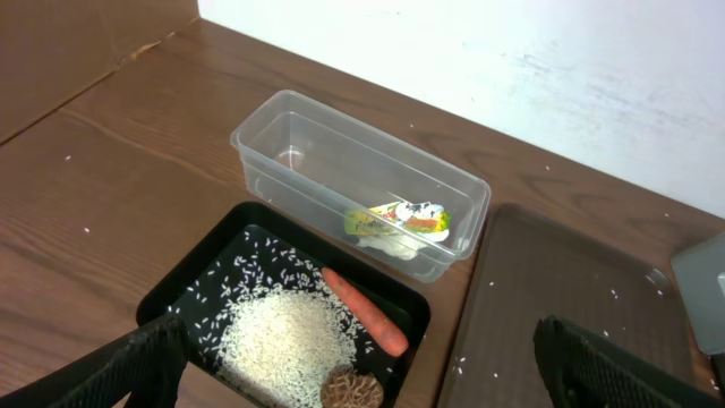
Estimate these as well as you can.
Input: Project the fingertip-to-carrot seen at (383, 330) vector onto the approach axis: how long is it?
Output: About 235 mm.
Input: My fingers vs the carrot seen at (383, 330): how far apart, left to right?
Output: Roughly 20 mm to the right for the carrot seen at (383, 330).
